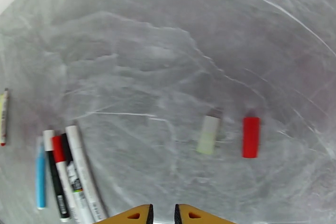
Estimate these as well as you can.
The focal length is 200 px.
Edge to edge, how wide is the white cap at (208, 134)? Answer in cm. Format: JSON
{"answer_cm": 1.7}
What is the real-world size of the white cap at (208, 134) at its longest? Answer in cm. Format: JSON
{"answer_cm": 3.9}
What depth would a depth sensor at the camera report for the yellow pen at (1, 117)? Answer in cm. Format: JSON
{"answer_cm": 33.1}
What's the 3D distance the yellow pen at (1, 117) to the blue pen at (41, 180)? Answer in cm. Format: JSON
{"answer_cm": 19.7}
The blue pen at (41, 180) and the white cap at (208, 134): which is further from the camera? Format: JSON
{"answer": "blue pen"}
